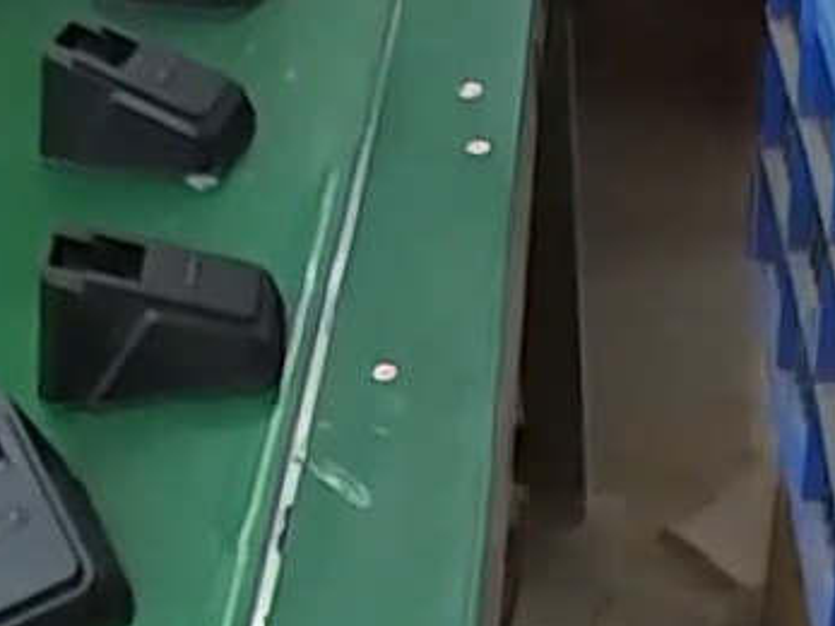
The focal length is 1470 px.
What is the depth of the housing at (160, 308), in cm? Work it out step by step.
Edge pixels: (38, 315), (283, 315)
Real span ≈ 7.0 cm
Span in pixels = 283 − 38 = 245 px
Depth = focal length × real span ÷ span in pixels = 1470 × 7.0 ÷ 245 = 42.0 cm
